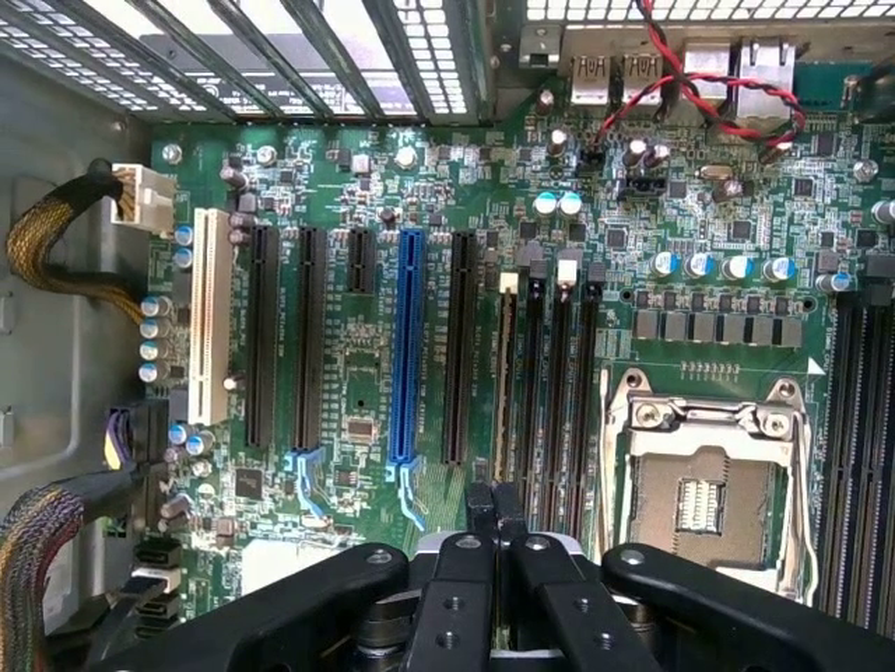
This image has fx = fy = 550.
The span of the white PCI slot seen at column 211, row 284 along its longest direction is 0.084 metres.
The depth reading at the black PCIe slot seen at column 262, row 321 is 0.222 metres.
